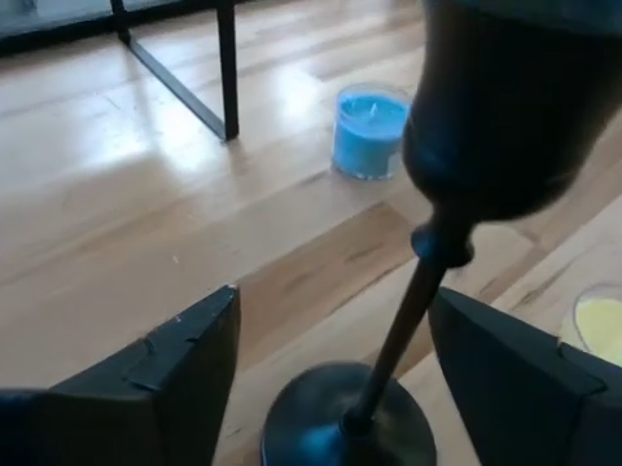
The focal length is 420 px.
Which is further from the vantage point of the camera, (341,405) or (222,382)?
(341,405)

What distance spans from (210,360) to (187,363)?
12 millimetres

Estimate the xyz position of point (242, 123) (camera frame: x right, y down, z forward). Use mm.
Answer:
(-52, -83, 318)

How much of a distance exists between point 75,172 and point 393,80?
0.273 m

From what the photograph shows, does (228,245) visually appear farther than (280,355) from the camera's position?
Yes

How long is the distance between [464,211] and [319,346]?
0.465ft

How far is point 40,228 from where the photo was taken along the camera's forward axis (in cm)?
23.2

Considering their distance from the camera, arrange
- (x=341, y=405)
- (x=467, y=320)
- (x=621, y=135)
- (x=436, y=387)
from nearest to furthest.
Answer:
(x=467, y=320)
(x=341, y=405)
(x=436, y=387)
(x=621, y=135)

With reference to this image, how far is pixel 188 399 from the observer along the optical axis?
6.9cm

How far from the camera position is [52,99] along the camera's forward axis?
321 millimetres

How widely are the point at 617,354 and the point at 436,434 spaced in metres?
0.077

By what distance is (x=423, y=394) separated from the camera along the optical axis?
7.36 inches

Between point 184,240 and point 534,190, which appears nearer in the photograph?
point 534,190

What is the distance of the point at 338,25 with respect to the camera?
46.0cm

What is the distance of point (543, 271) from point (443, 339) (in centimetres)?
17.7

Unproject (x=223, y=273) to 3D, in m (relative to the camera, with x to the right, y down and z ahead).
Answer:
(-0.047, 0.022, 0.222)

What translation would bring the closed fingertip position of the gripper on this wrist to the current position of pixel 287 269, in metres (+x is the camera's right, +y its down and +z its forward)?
(-0.019, 0.000, 0.118)

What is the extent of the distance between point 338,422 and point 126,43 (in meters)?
0.386

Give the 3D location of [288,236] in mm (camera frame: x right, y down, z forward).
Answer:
(-13, 2, 244)

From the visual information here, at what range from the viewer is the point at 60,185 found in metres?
0.257

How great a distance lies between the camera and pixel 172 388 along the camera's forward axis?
62mm

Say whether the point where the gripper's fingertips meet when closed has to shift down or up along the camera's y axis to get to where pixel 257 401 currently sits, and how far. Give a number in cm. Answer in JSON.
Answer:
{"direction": "down", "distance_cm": 5.2}

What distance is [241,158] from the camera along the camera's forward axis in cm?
28.8

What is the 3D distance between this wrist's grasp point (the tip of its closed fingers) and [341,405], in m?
0.076

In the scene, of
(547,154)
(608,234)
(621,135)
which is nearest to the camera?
(547,154)

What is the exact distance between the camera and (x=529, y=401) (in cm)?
6.8

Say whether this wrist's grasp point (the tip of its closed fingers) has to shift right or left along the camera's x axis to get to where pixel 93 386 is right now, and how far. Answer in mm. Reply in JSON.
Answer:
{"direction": "left", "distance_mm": 37}
